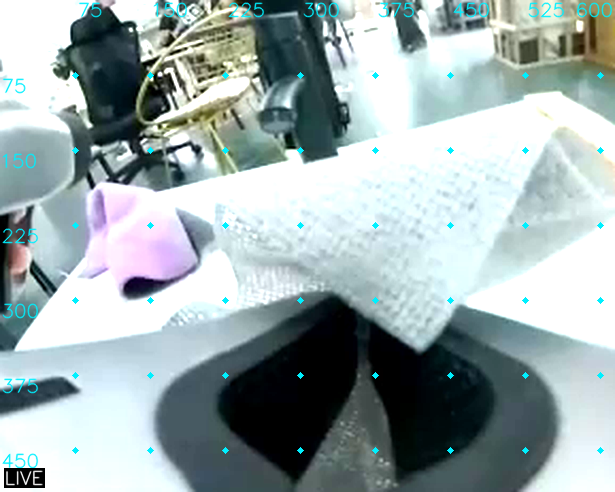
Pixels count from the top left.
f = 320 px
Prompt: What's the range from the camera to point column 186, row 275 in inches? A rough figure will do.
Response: 13 inches

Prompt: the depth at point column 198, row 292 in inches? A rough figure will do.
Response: 12 inches

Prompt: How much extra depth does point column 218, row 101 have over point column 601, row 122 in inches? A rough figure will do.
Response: 31 inches

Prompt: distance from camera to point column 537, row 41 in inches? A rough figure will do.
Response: 56 inches

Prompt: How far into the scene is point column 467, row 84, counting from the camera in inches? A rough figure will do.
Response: 66 inches

